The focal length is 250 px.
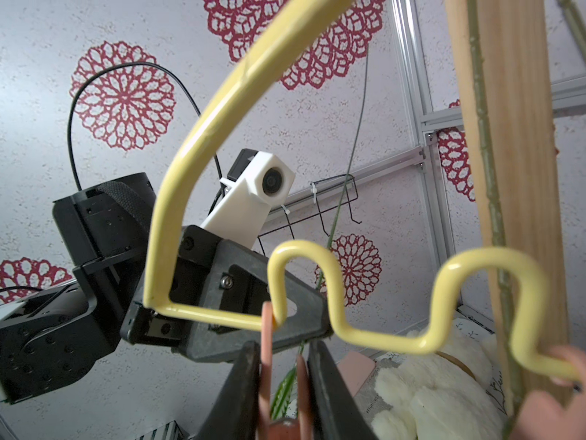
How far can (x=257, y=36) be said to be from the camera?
0.452m

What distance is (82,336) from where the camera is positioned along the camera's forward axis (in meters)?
0.169

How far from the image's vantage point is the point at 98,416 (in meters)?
0.526

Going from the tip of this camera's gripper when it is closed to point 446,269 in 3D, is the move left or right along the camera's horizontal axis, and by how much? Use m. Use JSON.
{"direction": "right", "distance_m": 0.042}

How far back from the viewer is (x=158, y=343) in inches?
5.42

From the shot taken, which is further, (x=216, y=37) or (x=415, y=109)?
(x=415, y=109)

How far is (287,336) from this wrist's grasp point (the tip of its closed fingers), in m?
0.025

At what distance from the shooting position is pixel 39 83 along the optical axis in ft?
1.286

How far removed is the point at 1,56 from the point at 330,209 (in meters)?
0.618

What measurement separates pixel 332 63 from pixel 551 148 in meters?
0.417

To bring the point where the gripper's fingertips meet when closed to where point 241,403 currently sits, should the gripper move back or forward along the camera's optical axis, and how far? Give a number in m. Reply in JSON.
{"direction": "back", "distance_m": 0.029}

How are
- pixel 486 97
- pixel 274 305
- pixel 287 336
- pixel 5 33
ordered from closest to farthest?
pixel 274 305, pixel 287 336, pixel 486 97, pixel 5 33

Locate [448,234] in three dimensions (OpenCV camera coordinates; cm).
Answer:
(37.0, 3.2, 60.2)

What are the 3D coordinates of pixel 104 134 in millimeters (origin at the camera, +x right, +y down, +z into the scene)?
(-341, -145, 428)

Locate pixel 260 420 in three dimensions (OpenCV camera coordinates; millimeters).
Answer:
(-10, 55, 73)

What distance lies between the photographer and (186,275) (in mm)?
142

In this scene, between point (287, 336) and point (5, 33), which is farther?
point (5, 33)

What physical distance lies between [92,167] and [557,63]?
727 millimetres

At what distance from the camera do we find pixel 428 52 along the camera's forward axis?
1.609ft

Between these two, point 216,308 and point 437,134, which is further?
point 437,134

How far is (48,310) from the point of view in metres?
0.175

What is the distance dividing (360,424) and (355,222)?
529 mm

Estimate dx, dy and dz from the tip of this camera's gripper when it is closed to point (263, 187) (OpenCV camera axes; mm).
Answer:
(-19, -72, 87)

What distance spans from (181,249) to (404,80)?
1.886 feet

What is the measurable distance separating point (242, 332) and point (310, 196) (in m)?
0.403

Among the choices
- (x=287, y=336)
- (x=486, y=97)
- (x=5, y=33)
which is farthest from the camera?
(x=5, y=33)

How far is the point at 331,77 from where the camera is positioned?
1.640 ft
